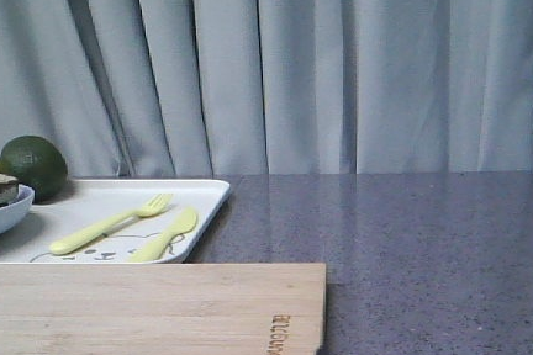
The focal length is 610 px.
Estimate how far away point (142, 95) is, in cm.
75.2
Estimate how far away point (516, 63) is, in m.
0.694
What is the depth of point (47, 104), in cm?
77.2
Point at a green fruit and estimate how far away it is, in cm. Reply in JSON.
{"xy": [35, 164], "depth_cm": 63.9}
